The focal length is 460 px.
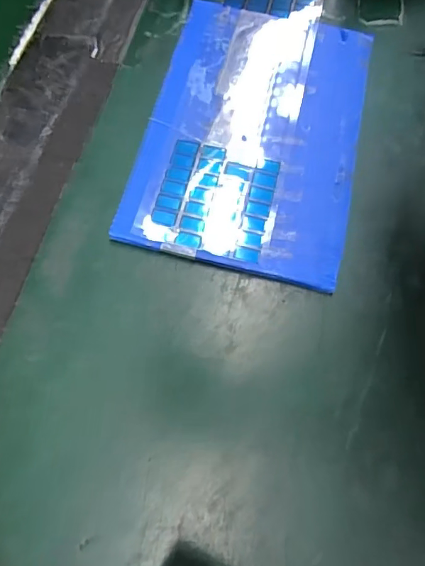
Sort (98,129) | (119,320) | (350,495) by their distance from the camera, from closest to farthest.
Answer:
(350,495) → (119,320) → (98,129)

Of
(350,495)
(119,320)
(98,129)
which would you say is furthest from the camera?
(98,129)

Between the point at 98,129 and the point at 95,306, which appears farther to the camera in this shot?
the point at 98,129

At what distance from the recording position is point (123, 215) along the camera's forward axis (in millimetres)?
256

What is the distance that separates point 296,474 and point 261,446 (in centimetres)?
1.9

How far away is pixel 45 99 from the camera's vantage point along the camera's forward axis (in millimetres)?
284

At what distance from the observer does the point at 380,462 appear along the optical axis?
223 mm

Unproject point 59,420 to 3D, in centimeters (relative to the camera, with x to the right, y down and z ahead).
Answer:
(-7.2, 6.3, 22.8)

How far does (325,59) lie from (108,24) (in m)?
0.15

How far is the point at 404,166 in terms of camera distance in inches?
10.82

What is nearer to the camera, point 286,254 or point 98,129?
point 286,254

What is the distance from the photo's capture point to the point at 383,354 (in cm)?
24.1

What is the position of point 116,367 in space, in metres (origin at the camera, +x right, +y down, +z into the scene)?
(-0.047, 0.040, 0.236)

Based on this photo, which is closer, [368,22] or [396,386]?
[396,386]

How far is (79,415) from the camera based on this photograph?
22.9 cm

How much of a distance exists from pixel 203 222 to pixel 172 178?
0.03m

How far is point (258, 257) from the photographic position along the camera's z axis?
24.7 centimetres

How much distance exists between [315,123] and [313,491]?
0.20 metres

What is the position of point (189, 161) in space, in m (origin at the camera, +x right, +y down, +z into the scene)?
(-0.014, -0.071, 0.263)

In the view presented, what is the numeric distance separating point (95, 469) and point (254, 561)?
0.261ft

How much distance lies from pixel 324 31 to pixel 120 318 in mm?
232

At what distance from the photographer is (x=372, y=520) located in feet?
0.72

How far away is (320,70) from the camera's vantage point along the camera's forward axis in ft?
0.95
